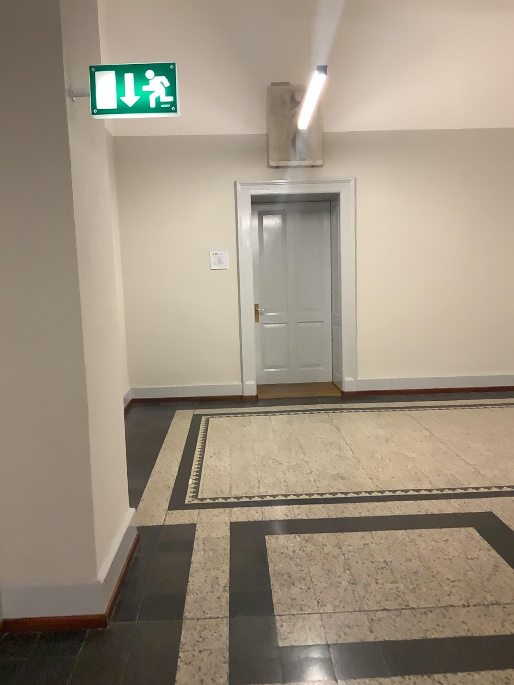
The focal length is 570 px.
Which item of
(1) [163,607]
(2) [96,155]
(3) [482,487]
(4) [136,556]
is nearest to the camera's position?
(1) [163,607]

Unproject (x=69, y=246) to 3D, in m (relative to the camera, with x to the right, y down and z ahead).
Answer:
(-0.76, -0.36, 2.33)

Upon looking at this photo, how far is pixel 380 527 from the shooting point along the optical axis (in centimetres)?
327

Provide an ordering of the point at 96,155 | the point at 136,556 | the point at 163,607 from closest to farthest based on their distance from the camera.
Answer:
1. the point at 163,607
2. the point at 96,155
3. the point at 136,556

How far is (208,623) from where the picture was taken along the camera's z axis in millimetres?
2430

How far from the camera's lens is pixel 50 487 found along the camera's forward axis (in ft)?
7.97

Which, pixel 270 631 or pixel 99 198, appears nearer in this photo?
pixel 270 631

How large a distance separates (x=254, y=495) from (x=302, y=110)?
3139 mm

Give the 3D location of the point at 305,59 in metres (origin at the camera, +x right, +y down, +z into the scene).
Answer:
(0.40, -2.26, 4.66)

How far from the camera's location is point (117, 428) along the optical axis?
287 cm

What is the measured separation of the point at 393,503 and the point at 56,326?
237cm

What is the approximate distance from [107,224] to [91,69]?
2.46 ft

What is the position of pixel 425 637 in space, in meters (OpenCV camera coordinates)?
(0.69, 1.23, 2.32)

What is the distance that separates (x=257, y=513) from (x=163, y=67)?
2.50 m

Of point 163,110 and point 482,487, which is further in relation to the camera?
point 482,487

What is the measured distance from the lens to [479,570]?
279 cm

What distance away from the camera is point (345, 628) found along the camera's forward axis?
2385mm

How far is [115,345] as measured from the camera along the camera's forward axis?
9.51ft

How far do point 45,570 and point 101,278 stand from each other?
4.40ft

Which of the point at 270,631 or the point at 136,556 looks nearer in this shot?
the point at 270,631

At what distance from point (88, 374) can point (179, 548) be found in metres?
1.15

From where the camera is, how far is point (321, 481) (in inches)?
156

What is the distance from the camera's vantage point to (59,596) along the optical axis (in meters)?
2.47
